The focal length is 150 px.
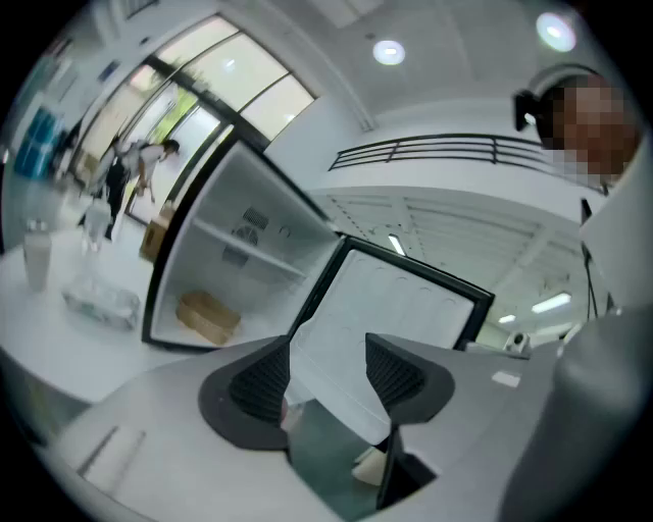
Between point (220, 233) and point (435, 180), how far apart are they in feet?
6.335

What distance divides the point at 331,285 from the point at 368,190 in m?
2.016

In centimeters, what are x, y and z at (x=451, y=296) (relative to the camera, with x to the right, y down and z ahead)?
(27.8, 7.7, 28.5)

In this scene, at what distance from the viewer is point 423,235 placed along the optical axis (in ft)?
8.201

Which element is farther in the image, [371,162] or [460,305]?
[371,162]

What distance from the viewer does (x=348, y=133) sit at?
3.036 m

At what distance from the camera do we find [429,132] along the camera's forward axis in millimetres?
1822

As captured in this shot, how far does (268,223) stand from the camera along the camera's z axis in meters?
0.526

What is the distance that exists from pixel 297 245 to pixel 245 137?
41.1 cm

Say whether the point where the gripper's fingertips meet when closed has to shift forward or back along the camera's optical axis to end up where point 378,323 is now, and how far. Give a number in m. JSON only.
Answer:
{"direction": "forward", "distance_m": 0.242}

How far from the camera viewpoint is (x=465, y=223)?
1.595m

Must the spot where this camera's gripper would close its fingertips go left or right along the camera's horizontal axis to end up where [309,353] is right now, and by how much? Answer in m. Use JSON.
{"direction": "left", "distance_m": 0.057}

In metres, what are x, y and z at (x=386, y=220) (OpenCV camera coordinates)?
(1.182, -0.814, 2.900)

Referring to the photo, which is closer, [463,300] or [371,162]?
[463,300]

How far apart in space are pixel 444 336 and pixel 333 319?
0.908 ft

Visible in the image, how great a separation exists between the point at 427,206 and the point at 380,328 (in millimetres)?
2130

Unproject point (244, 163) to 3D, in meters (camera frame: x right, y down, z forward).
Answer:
(-0.162, -0.194, 0.253)

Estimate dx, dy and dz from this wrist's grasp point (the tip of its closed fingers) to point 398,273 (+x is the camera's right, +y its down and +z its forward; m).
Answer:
(0.173, -0.023, 0.258)

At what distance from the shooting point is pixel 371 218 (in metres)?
3.165

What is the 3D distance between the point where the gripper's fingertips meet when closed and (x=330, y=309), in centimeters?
32.9

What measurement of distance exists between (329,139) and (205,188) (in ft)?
12.237

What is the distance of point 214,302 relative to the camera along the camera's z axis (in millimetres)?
458

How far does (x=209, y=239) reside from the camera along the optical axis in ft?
1.333

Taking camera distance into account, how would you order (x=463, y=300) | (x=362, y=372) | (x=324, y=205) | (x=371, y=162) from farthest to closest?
(x=324, y=205)
(x=371, y=162)
(x=362, y=372)
(x=463, y=300)

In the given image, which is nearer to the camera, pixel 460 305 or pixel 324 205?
pixel 460 305

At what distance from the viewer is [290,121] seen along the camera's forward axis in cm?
253.8

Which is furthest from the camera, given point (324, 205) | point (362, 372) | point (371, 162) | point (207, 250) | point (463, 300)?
point (324, 205)
